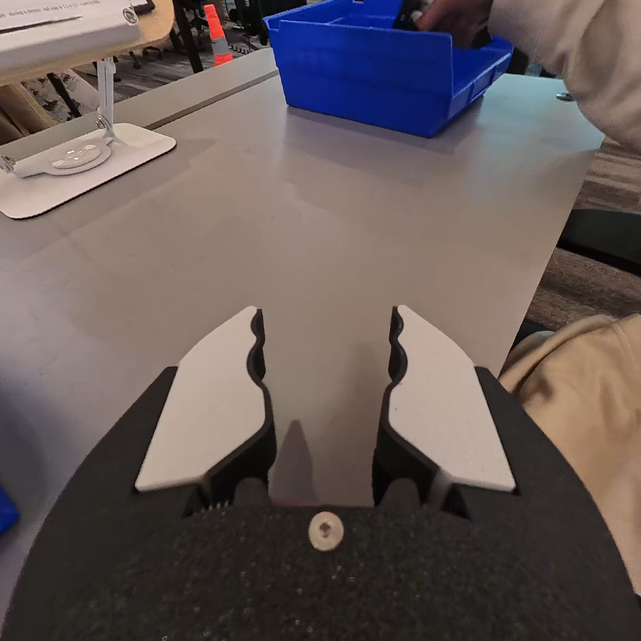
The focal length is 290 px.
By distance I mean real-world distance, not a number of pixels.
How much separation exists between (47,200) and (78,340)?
0.243m

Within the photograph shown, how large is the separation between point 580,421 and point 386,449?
0.863 ft

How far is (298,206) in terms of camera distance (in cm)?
32.0

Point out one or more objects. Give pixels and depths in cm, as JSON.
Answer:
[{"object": "white stand", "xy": [77, 159], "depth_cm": 40.8}, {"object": "cream sleeve", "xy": [584, 50], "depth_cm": 28.4}, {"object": "printed sheet", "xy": [51, 16], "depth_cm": 29.1}, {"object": "grey table", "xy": [246, 215], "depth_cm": 31.8}, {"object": "blue box", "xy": [377, 84], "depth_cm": 38.3}]

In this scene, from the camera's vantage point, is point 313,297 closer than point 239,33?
Yes

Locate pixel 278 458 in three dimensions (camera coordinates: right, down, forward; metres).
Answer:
(-0.024, 0.080, 0.166)

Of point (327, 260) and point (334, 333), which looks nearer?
point (334, 333)

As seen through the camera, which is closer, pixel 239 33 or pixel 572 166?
pixel 572 166

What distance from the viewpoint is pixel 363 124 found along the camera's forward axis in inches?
17.20

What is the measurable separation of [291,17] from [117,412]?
58.0 centimetres

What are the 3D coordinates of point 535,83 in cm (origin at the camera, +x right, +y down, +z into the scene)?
(35.8, -39.2, 48.3)

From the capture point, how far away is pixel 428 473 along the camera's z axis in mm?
62

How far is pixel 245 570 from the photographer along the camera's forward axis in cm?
4.4

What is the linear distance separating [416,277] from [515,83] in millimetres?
503

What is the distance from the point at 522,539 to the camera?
0.161ft

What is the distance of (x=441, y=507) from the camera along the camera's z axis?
63 mm

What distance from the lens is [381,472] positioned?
156mm

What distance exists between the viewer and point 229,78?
2.038 ft
